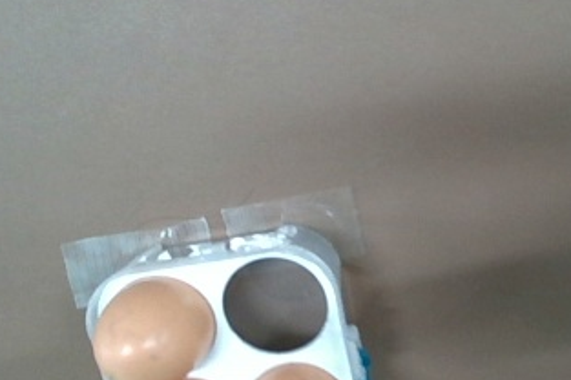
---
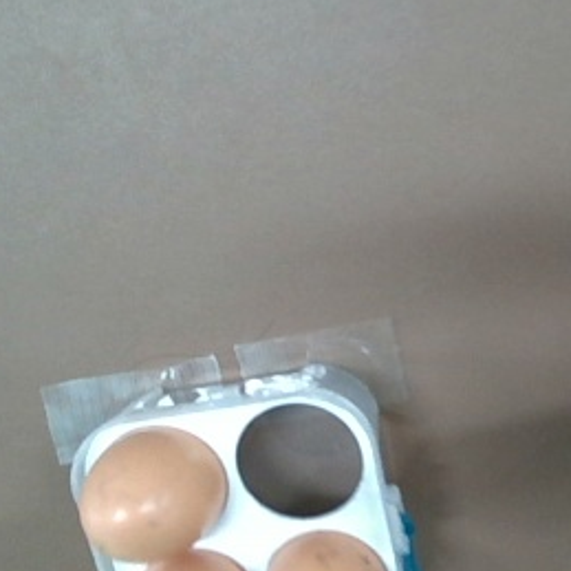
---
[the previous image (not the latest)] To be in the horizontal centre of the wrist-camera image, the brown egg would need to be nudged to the right.
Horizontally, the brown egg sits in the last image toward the left.
